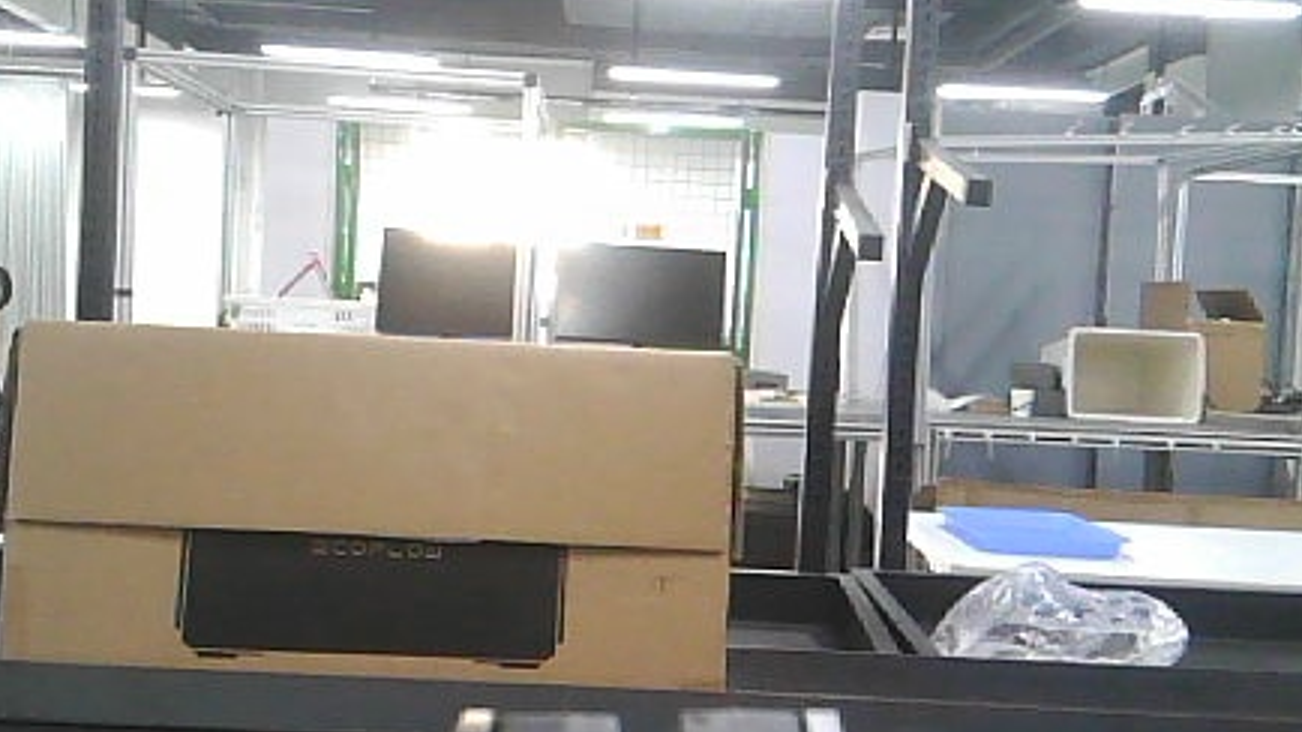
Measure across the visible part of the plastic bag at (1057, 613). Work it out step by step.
Physical size ≈ 26.3 cm
Edges: (950, 609), (1181, 619)
Size in pixels = √((1181 − 950)² + (619 − 609)²) = 231 px
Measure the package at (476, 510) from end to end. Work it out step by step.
Physical size ≈ 46.0 cm
Edges: (11, 490), (731, 522)
Size in pixels = √((731 − 11)² + (522 − 490)²) = 721 px
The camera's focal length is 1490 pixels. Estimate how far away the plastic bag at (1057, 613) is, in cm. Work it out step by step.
Distance = focal length × physical size ÷ size in pixels = 1490 × 26.3 ÷ 231 = 169.6 cm
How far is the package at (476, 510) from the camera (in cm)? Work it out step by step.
Distance = focal length × physical size ÷ size in pixels = 1490 × 46.0 ÷ 721 = 95.1 cm
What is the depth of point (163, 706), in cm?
93.5
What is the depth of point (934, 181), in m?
1.61
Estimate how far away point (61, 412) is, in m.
0.95
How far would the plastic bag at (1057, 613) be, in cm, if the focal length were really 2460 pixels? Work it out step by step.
Distance = focal length × physical size ÷ size in pixels = 2460 × 26.3 ÷ 231 = 280.1 cm
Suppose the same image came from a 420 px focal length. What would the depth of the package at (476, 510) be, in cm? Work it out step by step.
Distance = focal length × physical size ÷ size in pixels = 420 × 46.0 ÷ 721 = 26.8 cm
